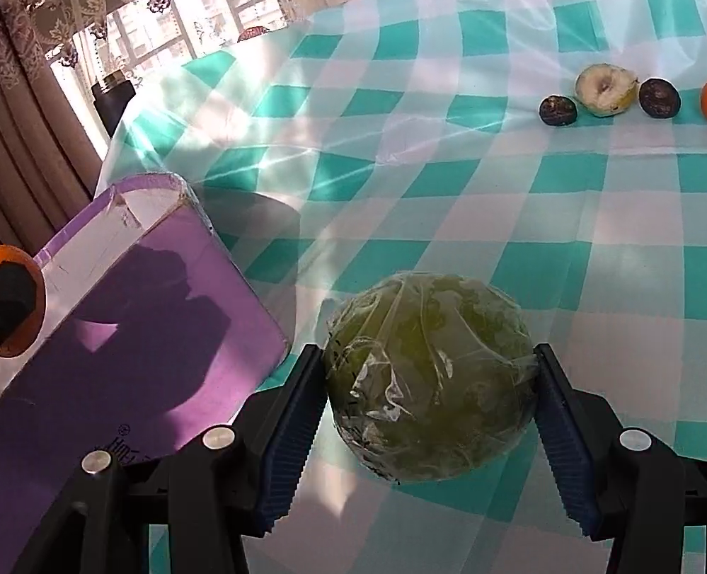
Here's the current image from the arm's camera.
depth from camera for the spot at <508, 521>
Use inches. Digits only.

5.8

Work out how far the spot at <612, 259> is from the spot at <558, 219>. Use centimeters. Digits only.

5.6

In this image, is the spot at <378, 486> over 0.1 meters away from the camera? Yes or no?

yes

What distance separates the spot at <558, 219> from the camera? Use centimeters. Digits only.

26.3

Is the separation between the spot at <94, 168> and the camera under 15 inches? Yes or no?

no

